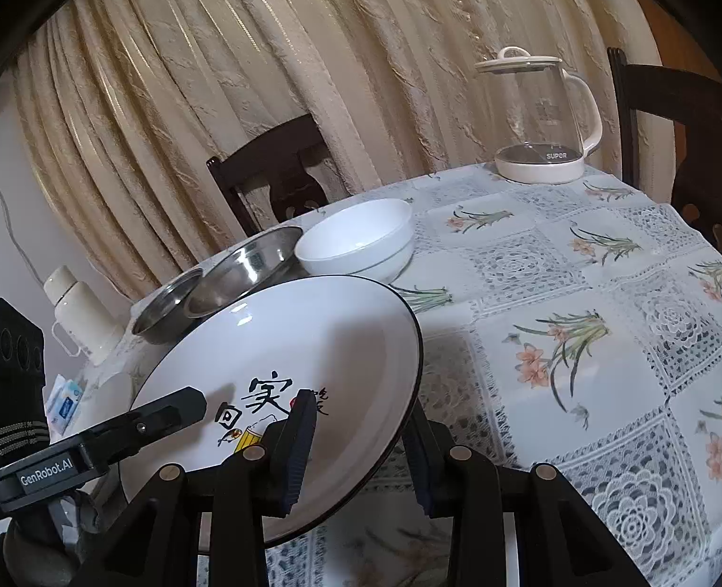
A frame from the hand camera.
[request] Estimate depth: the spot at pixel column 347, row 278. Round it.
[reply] In this image, the depth of the spot at pixel column 347, row 278 is roughly 17 centimeters.
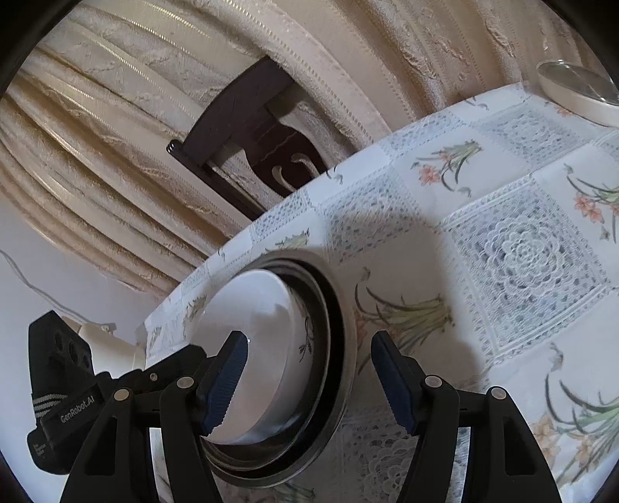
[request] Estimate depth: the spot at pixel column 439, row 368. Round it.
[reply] In this image, the depth of the spot at pixel column 439, row 368 is roughly 11 centimeters.
